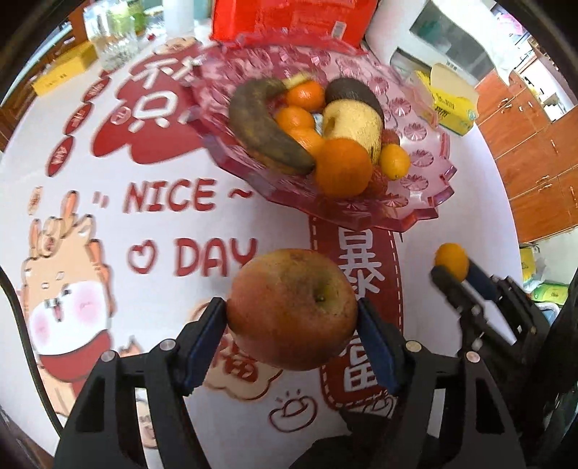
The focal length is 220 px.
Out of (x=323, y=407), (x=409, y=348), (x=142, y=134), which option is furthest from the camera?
(x=142, y=134)

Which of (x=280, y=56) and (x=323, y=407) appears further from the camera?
(x=280, y=56)

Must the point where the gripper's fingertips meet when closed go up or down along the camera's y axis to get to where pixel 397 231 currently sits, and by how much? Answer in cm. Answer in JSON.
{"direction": "up", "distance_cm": 4.4}

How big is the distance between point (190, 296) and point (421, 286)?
23.3 centimetres

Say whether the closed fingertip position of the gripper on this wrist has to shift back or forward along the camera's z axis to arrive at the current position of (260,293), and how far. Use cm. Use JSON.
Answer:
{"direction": "back", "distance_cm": 4.0}

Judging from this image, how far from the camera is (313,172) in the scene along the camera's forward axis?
15.3 centimetres

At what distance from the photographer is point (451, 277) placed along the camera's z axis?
12.8 centimetres

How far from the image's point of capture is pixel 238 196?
19.2 centimetres

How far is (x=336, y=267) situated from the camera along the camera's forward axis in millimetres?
112

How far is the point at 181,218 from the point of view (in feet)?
0.582

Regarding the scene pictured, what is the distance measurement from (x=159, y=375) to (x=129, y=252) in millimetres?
150

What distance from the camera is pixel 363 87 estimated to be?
0.187 meters

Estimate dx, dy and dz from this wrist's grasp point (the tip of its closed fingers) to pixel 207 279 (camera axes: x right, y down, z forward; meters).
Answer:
(-0.064, -0.006, 0.041)

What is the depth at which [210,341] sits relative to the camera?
0.271 ft

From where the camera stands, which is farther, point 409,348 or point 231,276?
point 231,276

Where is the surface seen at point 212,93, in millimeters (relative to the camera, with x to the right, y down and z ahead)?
(-64, -130, 151)

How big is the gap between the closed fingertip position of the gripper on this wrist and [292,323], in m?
0.044

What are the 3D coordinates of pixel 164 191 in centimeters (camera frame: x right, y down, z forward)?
(-11.4, -4.9, 17.9)

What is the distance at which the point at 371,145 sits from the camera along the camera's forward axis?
162mm

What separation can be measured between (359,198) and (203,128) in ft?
0.409

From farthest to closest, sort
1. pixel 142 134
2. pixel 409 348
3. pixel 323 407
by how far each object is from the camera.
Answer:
pixel 142 134
pixel 323 407
pixel 409 348

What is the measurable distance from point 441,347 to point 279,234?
0.781 feet

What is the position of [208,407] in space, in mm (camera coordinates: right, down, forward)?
(-68, 141, 145)

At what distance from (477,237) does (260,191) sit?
0.347 meters

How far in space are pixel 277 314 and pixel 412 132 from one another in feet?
0.840

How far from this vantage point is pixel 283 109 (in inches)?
7.24

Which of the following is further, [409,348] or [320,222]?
[320,222]
